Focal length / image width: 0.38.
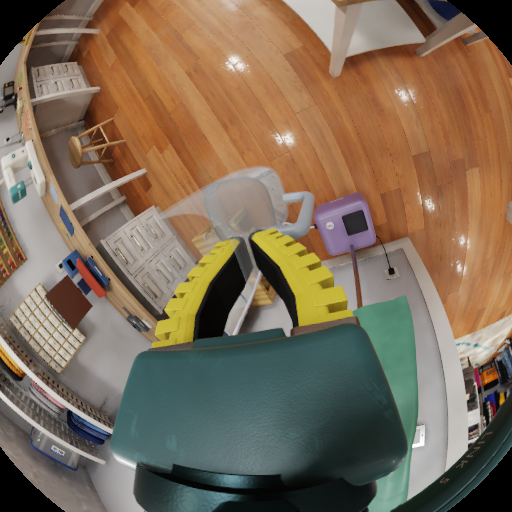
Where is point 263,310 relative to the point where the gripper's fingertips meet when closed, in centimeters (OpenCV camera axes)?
(5.6, 38.2, 116.3)

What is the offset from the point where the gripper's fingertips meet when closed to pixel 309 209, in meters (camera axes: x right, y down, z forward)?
(0.051, -0.039, 0.024)

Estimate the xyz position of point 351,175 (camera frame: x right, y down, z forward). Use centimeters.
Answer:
(56.0, -47.2, 96.6)

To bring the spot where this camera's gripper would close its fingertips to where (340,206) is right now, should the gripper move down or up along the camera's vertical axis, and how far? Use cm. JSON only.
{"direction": "up", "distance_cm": 26.2}

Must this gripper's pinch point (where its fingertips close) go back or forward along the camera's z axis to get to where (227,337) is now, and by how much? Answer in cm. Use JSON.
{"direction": "back", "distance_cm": 8.2}

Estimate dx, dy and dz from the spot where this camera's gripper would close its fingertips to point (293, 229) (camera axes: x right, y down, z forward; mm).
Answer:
(31, -17, 0)

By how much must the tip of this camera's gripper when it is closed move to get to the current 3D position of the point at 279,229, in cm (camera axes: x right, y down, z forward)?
(2.1, -1.8, 0.3)

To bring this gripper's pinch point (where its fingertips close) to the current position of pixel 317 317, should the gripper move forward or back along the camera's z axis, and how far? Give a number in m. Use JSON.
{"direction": "back", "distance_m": 0.078}

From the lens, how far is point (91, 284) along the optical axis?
979 millimetres

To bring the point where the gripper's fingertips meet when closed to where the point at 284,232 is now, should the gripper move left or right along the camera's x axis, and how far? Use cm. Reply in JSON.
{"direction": "right", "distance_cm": 2.5}

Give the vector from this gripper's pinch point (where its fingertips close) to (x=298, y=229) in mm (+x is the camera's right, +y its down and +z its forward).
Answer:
(35, -17, 0)

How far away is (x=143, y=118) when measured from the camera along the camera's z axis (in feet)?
3.505

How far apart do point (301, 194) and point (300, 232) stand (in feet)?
0.286

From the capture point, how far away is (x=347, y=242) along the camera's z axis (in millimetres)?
1018

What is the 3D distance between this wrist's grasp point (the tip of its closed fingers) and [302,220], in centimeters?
4.8

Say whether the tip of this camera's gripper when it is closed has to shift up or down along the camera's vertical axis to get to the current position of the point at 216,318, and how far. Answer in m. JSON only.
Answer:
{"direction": "down", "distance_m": 0.035}

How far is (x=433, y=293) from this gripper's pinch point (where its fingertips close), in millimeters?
1018

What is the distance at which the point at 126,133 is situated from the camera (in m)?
1.178
